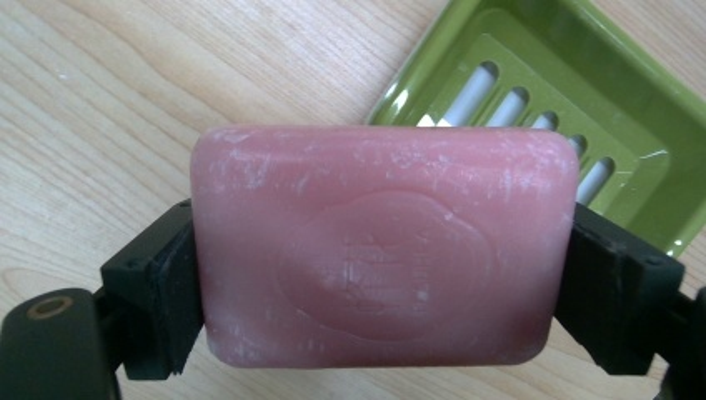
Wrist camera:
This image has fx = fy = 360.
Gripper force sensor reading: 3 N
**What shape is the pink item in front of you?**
Rectangular with rounded corners

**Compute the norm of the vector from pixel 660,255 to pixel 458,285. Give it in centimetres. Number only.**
3

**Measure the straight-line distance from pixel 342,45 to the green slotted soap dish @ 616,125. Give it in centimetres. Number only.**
12

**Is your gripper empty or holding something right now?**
Holding something

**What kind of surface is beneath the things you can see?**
It is a light, wood-grained surface.

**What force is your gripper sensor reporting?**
3 N

